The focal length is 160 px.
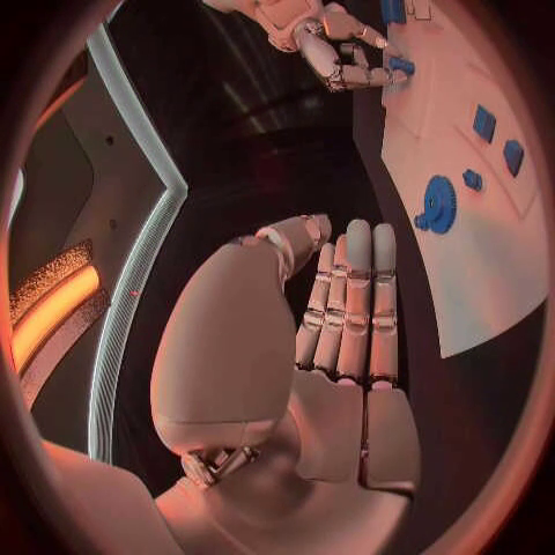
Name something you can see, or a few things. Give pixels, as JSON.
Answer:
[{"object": "gear", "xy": [439, 205]}]

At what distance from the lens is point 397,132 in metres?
0.206
